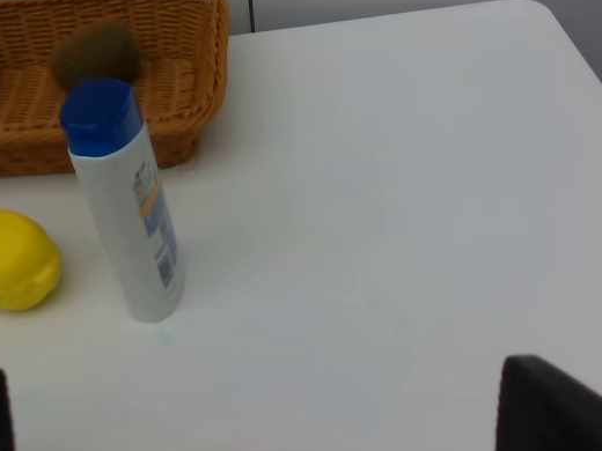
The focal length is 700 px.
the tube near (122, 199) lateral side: left
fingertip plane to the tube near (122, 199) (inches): 10.1
